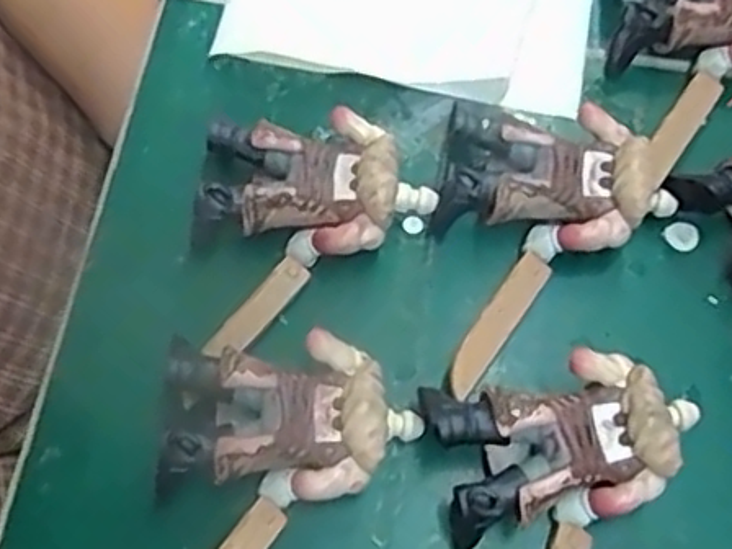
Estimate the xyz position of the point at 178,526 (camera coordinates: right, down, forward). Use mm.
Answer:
(-44, 59, 212)

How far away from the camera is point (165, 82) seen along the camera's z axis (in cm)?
25.5

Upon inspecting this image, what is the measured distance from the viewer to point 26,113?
14.70 inches

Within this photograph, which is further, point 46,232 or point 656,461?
point 46,232

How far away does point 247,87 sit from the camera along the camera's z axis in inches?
10.11

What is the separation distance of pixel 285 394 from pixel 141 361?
1.72 inches

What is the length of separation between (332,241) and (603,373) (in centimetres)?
7.2

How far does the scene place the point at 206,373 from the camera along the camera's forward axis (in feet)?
0.68

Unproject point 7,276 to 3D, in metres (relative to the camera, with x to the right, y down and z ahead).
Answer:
(-0.139, 0.001, 0.350)

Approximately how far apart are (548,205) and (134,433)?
116mm

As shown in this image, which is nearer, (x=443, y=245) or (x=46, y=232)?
(x=443, y=245)

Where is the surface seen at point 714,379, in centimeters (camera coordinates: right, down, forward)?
(8.7, 2.6, 22.9)

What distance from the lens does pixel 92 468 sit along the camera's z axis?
0.22 m

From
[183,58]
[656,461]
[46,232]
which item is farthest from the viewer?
[46,232]

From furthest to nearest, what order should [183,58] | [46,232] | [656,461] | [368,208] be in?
[46,232] → [183,58] → [368,208] → [656,461]

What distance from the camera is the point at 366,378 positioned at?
0.20 metres

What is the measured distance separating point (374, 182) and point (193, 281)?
55 mm

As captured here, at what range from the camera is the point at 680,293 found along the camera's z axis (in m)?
0.24

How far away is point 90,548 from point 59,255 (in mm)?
191

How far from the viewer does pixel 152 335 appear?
229 mm

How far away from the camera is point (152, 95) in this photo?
25.3cm

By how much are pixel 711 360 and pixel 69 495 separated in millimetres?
161

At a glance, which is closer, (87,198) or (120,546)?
(120,546)
